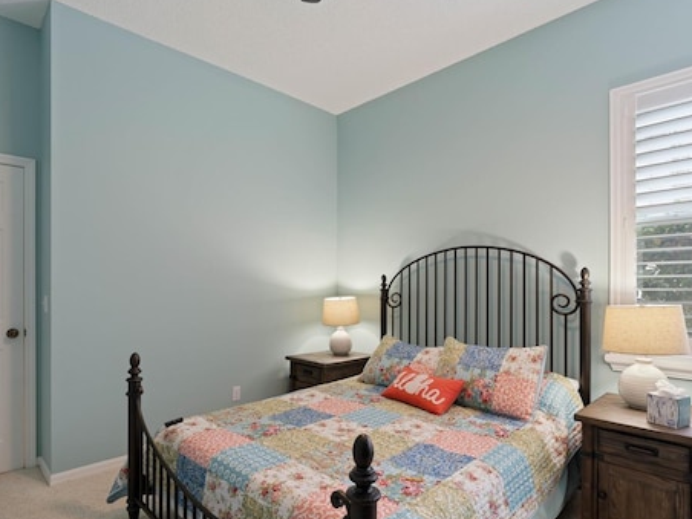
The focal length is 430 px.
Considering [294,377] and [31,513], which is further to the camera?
[294,377]

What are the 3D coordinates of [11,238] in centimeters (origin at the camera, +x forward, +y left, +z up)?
(286, 229, 14)

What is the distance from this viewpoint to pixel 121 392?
2887mm

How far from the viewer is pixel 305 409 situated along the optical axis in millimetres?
2413

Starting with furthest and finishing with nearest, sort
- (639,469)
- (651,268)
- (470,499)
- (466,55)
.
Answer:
1. (466,55)
2. (651,268)
3. (639,469)
4. (470,499)

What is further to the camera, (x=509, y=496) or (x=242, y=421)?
(x=242, y=421)

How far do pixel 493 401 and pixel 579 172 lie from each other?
5.12 ft

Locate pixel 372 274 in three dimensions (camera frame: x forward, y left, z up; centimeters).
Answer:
(409, -24, -15)

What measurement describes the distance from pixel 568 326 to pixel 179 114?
124 inches

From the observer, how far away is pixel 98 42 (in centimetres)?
291

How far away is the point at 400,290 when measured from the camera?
381 centimetres

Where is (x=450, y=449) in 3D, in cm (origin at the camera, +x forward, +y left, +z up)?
(190, -46, -84)

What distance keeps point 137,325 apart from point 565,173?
3.09 m

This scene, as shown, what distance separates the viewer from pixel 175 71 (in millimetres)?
3304

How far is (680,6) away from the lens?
2540 mm

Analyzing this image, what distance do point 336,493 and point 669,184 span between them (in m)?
2.50

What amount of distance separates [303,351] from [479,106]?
2.58 metres

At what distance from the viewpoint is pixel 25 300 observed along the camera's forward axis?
9.49 ft

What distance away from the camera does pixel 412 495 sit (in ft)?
4.87

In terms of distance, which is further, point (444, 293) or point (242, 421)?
point (444, 293)

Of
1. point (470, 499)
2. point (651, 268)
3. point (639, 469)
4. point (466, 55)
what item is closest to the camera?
point (470, 499)

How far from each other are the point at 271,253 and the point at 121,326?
1.41 metres

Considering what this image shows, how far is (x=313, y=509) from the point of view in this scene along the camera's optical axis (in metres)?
1.37
